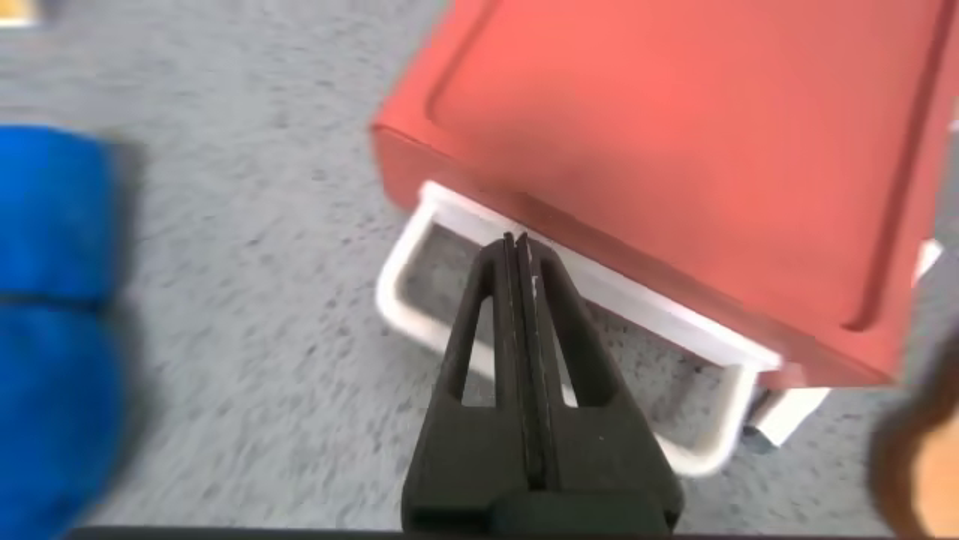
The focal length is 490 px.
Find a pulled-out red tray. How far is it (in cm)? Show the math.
Position in the image: (705, 135)
Edges: (388, 193), (935, 193)
Span in the image = 935 - 388 = 547 px
Physical span ≈ 21.3 cm
Distance from the camera = focal length · physical span / span in the image = 490 · 21.3 / 547 = 19.1 cm
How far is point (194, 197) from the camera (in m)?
0.233
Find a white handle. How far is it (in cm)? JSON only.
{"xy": [444, 209], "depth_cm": 19.4}
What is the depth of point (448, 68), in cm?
17.7
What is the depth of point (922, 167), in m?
0.183
